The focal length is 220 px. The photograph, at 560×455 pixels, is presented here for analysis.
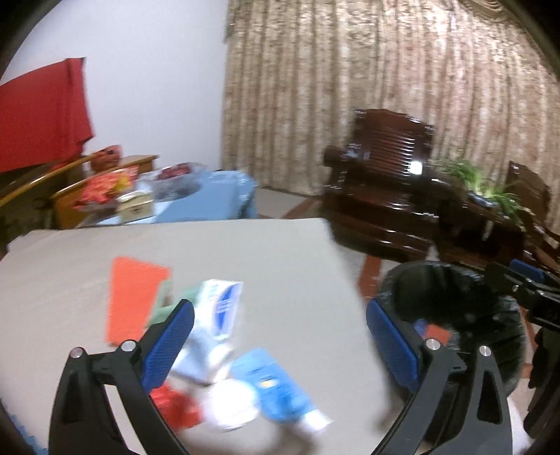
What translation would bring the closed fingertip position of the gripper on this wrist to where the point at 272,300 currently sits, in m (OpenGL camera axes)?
(-0.011, -0.063, -0.198)

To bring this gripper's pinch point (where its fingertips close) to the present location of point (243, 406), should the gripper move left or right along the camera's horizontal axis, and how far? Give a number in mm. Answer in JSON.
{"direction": "left", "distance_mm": 34}

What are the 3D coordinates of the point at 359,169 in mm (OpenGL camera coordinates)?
(654, 570, -1624)

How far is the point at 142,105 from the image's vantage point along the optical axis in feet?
4.205

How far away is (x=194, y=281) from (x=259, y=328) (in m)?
0.148

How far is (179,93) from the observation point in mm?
1562

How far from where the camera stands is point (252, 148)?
2264mm

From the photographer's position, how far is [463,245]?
115.3 centimetres

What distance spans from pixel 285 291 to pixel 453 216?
152.8cm

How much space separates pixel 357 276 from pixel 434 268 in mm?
793

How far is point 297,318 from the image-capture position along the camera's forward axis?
29.8 centimetres

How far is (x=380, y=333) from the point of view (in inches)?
3.43

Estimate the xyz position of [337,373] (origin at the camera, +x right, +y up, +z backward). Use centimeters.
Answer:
(7.0, -16.6, -21.9)

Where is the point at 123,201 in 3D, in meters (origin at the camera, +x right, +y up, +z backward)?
(-0.468, 0.109, -0.512)

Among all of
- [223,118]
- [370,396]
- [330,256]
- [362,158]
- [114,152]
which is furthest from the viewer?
[223,118]

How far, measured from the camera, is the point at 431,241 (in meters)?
1.069

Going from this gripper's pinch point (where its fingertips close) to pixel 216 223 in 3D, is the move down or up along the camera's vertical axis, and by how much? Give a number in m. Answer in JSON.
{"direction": "up", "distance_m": 0.074}

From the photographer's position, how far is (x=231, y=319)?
0.254 metres

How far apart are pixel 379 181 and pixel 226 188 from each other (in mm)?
1309

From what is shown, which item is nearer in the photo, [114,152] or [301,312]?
[301,312]

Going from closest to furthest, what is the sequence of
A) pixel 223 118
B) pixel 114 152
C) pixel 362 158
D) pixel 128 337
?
1. pixel 128 337
2. pixel 114 152
3. pixel 362 158
4. pixel 223 118

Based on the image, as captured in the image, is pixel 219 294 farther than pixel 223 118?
No

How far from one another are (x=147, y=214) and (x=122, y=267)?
33.8 cm

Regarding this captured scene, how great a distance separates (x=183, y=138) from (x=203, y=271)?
6.580 ft

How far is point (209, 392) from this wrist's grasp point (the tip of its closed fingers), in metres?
0.147

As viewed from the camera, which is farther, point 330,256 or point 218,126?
point 218,126

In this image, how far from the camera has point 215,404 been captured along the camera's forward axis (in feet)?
0.492
